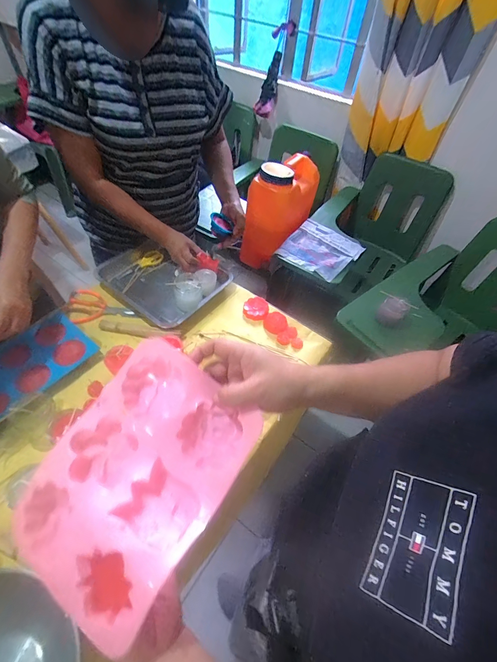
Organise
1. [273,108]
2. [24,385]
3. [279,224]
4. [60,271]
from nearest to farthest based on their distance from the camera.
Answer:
[24,385] < [279,224] < [273,108] < [60,271]

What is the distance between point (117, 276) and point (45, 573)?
0.660m

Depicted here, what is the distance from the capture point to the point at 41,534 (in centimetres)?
30.7

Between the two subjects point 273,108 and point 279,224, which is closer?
point 279,224

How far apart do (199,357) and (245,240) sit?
0.998m

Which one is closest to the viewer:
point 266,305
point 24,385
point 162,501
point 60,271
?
point 162,501

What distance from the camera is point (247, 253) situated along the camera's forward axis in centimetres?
127.9

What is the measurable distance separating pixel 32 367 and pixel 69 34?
0.627 m

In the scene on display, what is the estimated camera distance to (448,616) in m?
0.160

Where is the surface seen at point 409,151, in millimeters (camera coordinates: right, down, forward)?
(629, -704, 1168)

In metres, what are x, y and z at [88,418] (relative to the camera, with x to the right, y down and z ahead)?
(-0.171, 0.094, 0.319)

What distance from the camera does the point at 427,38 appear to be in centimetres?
82.2

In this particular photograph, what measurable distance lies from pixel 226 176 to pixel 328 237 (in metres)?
0.464

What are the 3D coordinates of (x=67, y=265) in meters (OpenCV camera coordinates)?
(-1.044, -0.379, 1.718)

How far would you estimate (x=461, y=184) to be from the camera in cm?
118.8

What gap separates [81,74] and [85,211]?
0.365m

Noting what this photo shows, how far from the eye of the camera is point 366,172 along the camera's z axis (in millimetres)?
1292

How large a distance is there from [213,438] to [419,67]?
1.295 metres

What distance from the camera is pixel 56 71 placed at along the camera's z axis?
0.547 meters

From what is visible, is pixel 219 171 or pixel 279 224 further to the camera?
pixel 279 224

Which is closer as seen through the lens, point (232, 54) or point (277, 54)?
point (277, 54)

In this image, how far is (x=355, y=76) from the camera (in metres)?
1.110

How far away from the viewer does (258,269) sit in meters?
1.325
